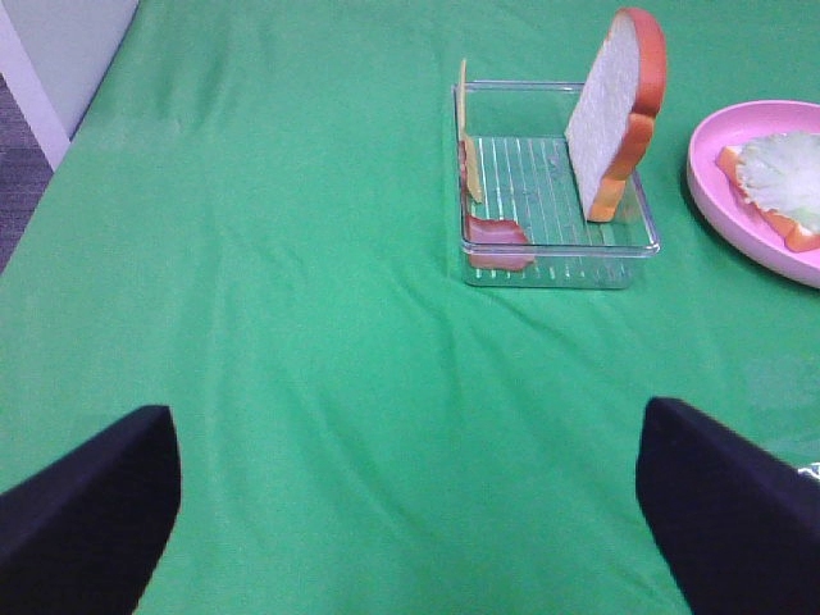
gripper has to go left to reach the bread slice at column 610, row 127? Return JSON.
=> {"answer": false}
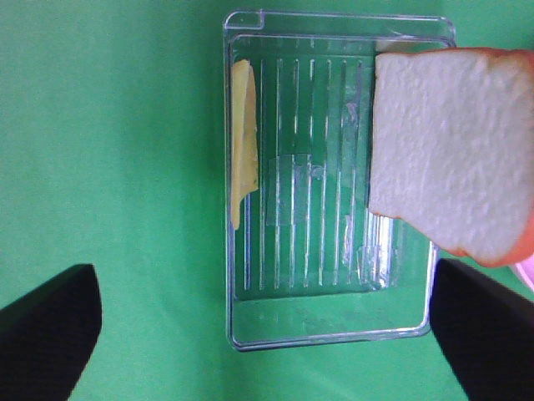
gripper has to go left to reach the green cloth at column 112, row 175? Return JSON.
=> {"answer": true}
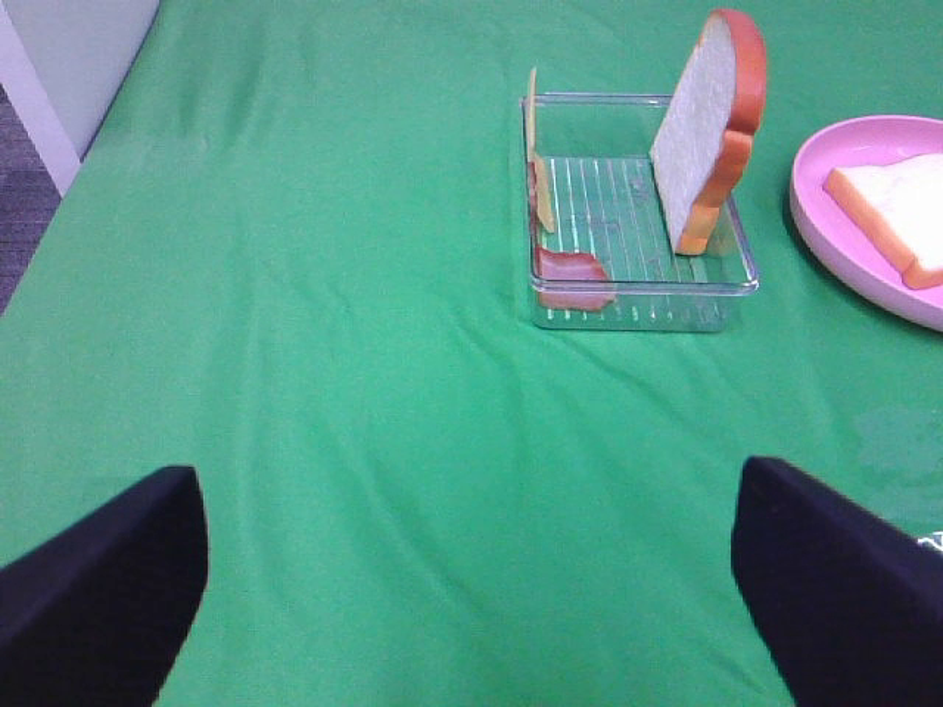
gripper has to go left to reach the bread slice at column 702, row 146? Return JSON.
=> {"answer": false}
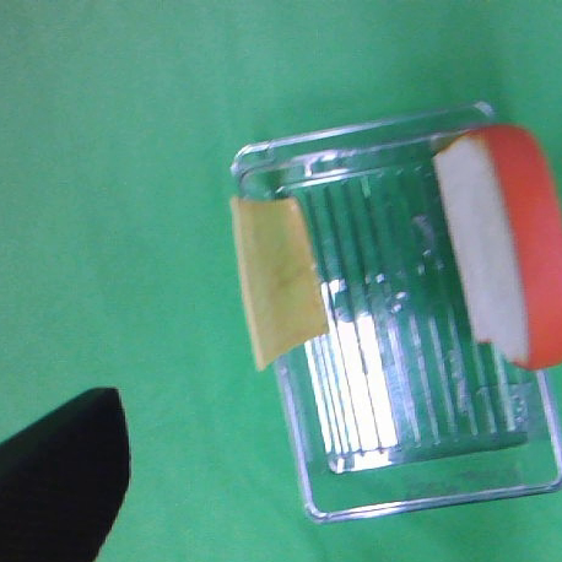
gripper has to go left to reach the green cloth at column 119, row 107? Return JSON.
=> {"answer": true}
